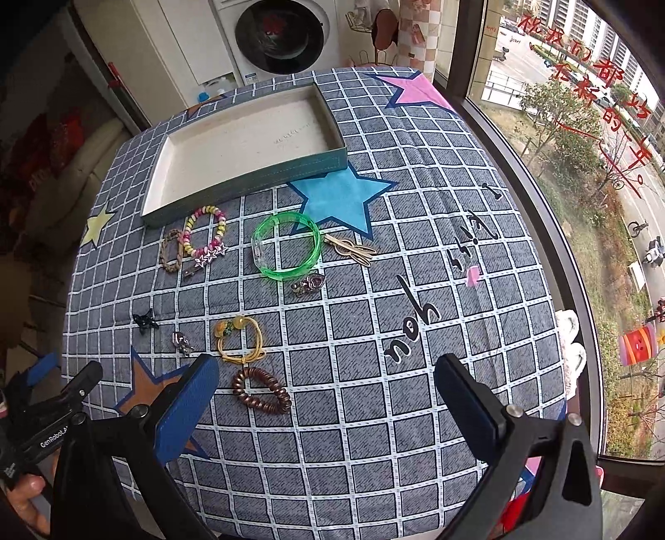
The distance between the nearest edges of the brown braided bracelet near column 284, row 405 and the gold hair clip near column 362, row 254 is 13.4 cm.
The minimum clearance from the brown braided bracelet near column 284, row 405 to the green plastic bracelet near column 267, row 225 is 9.4 cm.
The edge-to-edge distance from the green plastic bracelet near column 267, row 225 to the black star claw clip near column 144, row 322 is 14.2 cm.
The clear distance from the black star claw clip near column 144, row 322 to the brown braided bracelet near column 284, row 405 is 12.5 cm.
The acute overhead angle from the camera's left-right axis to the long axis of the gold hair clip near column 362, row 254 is 27 degrees.
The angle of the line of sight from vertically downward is 23 degrees.
